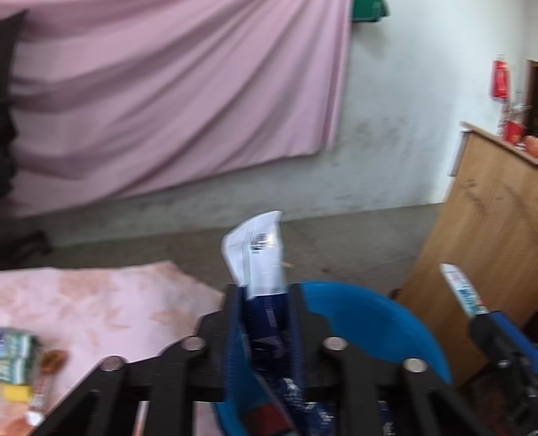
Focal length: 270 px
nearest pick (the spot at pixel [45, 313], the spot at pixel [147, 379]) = spot at pixel [147, 379]
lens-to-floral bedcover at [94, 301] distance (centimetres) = 22
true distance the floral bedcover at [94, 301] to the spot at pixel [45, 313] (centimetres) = 6
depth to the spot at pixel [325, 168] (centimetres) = 127
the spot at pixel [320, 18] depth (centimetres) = 80
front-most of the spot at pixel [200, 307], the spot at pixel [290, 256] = spot at pixel [200, 307]
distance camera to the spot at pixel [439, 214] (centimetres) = 61
